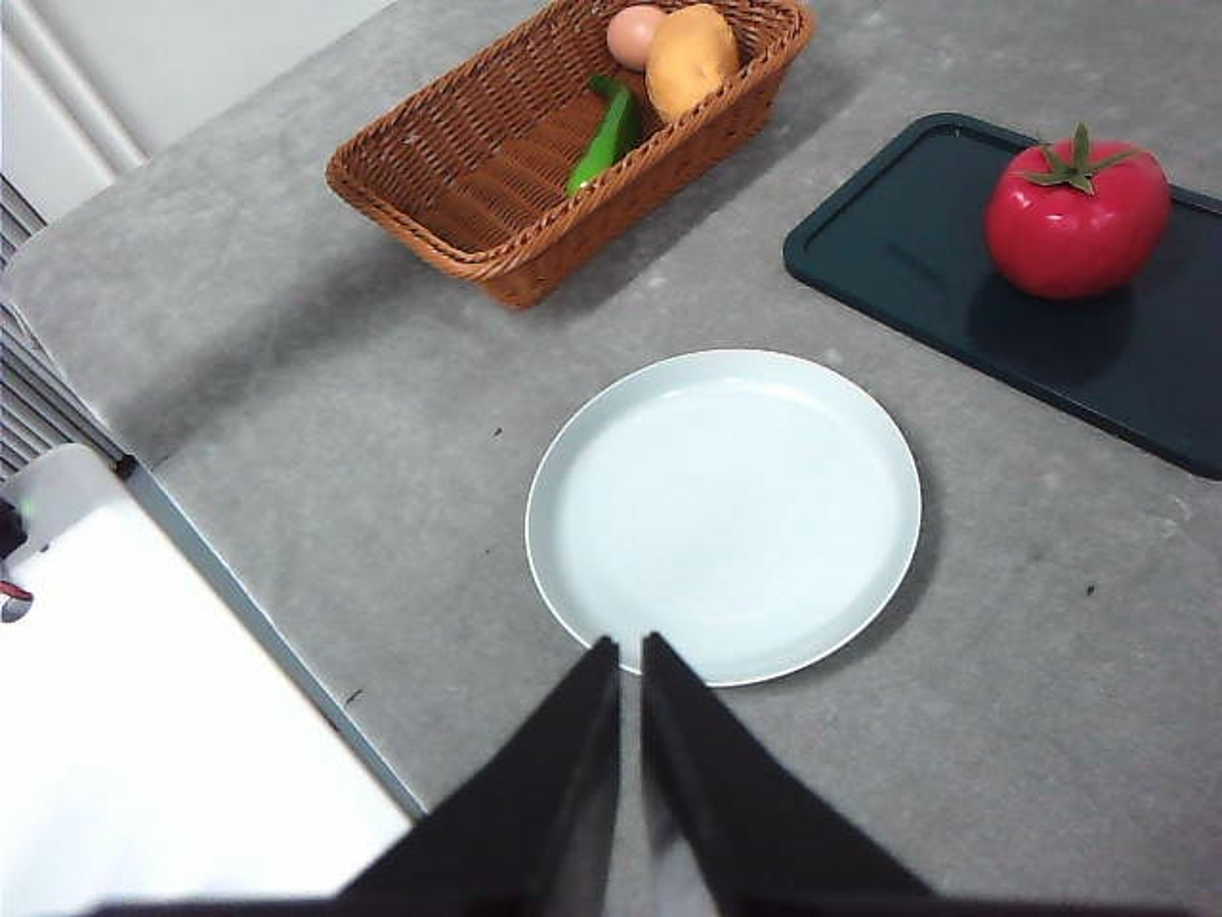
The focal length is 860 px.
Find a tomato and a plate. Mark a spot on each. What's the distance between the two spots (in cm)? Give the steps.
Tomato: pixel (1074, 213), depth ≈ 39.8 cm
Plate: pixel (575, 575), depth ≈ 40.9 cm
Gap in the image plane ≈ 28.6 cm
Depth gap = 40.9 − 39.8 = 1.1 cm
Distance = √(gap in the image plane² + depth gap²) = √(28.6² + 1.1²) = 28.6 cm
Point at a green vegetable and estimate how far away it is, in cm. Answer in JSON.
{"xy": [608, 132], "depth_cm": 54.5}
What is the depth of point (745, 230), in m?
0.531
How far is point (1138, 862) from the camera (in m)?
0.302
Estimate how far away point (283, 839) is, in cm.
37.0
